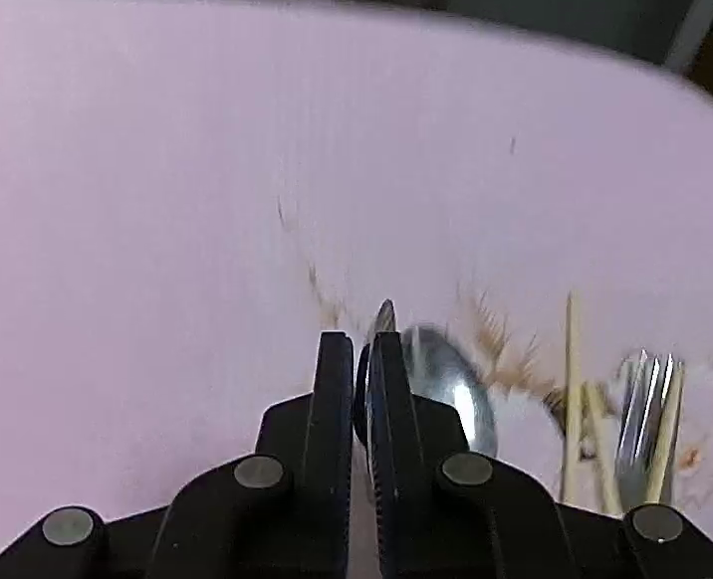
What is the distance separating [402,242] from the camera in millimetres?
239

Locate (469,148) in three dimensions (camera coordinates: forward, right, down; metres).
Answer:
(0.264, 0.050, -0.062)

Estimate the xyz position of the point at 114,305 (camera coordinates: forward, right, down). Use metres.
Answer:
(0.203, -0.084, 0.008)

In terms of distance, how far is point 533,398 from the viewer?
0.21 metres

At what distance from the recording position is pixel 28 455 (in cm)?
16.9

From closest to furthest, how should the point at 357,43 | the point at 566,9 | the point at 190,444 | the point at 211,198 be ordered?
the point at 190,444 → the point at 211,198 → the point at 357,43 → the point at 566,9

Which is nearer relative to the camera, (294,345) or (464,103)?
(294,345)

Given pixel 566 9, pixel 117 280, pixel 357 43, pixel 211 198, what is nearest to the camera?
pixel 117 280

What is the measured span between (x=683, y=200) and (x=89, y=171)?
272 mm

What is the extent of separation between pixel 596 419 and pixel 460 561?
0.520 ft

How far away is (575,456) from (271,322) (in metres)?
0.12

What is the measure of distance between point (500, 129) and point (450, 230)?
0.06 meters

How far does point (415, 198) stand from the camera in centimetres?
24.9

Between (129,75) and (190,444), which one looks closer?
(190,444)

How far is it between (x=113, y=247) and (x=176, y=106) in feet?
0.23

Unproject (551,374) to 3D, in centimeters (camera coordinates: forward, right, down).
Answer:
(21.9, 7.1, 3.3)

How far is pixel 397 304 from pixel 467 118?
3.97 inches

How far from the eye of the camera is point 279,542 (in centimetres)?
7.3

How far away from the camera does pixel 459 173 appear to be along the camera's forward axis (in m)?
0.26

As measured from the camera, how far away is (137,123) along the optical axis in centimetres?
23.3

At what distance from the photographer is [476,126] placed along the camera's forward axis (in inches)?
10.62

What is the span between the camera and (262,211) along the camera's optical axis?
9.22 inches

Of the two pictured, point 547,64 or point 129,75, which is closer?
point 129,75
